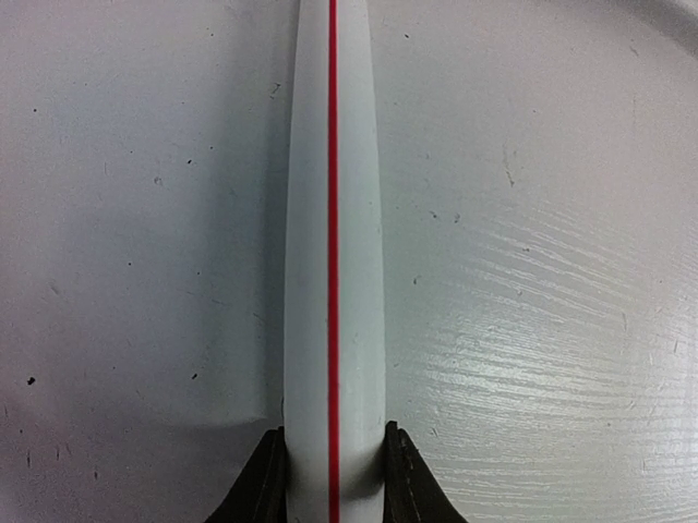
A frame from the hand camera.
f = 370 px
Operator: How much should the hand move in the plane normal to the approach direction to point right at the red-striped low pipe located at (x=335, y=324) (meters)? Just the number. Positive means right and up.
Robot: (-0.002, 0.028)
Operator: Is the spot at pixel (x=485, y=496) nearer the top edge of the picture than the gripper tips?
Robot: no
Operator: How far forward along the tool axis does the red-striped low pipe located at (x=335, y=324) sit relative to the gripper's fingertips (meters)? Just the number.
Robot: 0.019
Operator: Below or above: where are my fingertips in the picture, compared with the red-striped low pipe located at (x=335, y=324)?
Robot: below
